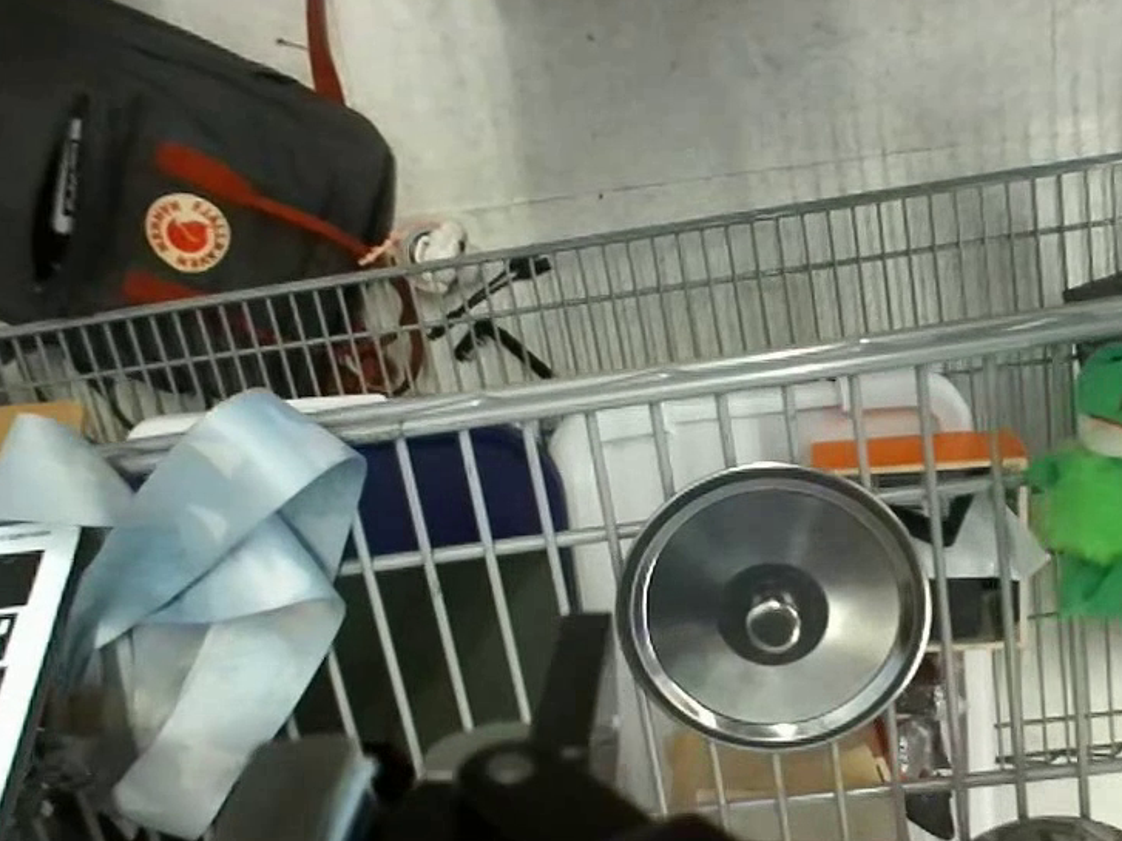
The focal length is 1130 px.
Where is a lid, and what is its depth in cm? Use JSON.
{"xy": [775, 588], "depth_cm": 34.4}
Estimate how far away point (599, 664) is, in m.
0.140
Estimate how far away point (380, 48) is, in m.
0.959
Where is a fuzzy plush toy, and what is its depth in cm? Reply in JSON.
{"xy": [1118, 485], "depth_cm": 30.8}
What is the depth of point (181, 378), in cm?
95.8
